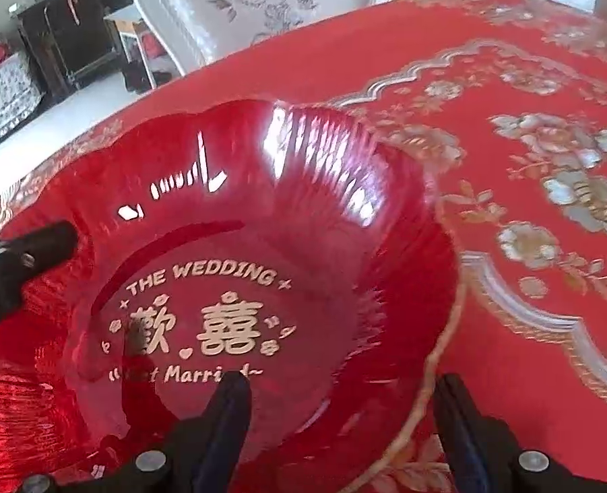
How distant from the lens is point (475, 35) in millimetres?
351

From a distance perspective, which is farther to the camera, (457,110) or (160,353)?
(457,110)

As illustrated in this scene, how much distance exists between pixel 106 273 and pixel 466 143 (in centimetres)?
20.8

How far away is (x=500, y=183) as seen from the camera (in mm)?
199

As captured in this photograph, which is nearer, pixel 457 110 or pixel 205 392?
pixel 205 392

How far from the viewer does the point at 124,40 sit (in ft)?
7.013

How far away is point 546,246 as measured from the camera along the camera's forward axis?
167 mm

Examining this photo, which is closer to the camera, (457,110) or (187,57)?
(457,110)

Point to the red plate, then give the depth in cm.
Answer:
(240,289), 17.3 cm

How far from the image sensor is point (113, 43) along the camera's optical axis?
2580 mm

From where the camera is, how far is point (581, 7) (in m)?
0.698

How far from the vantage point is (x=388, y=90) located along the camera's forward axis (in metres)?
0.280

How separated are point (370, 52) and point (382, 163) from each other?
0.757 ft

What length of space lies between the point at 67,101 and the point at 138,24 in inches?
41.09

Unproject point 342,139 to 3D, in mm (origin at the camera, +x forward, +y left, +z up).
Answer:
(166, -15, 44)

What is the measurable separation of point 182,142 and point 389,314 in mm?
132

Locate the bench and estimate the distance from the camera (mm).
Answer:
(583, 289), 148 mm

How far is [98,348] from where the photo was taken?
0.537ft

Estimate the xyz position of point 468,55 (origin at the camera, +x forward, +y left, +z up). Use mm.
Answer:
(315, -139, 169)
